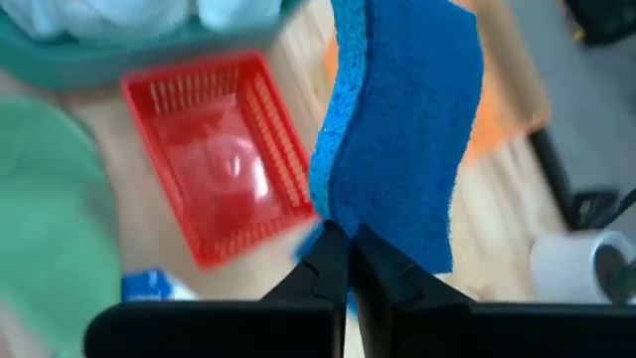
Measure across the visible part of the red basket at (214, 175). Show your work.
True size: about 11.4 cm
Opposite edges: (158, 178), (289, 119)
Size in pixels = sqrt((289 - 158)^2 + (178 - 119)^2) = 144 px
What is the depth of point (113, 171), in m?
0.269
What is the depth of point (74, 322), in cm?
19.4
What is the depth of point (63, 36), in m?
0.265
